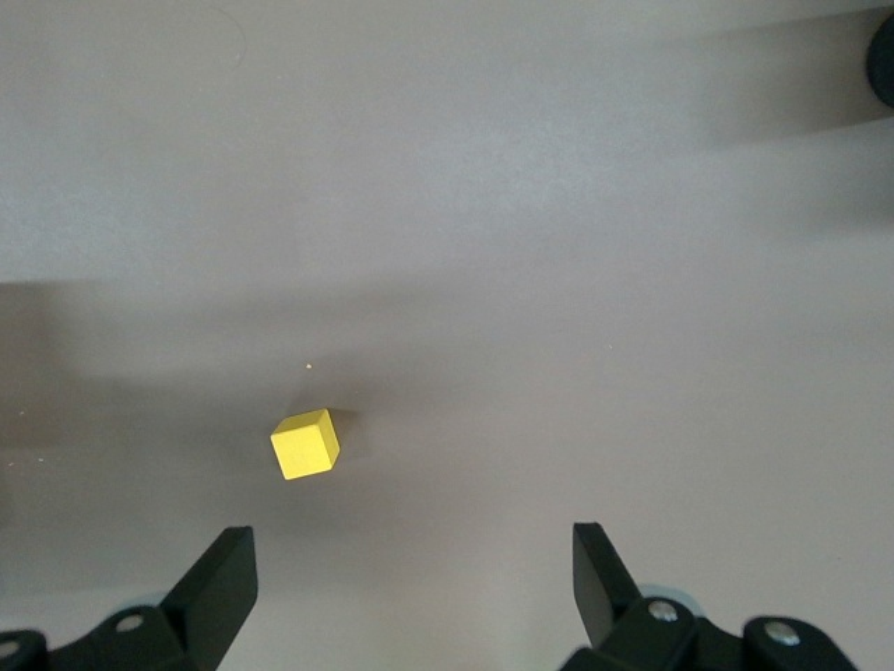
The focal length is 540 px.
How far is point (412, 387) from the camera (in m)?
0.559
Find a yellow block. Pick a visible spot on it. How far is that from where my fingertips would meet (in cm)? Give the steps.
Where the fingertips would meet: pixel (414, 534), depth ≈ 16.4 cm
Yellow block: pixel (305, 443), depth ≈ 51.7 cm
Ahead = object depth - fingertip depth = 51.7 - 16.4 = 35.3 cm
Right of the fingertips ≈ -12.8 cm
Down from the fingertips ≈ 4.2 cm
Straight-line distance = sqrt(ahead^2 + right^2 + down^2) = sqrt(35.3^2 + (-12.8)^2 + 4.2^2) = 37.8 cm
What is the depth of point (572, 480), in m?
0.581
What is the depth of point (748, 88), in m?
0.499
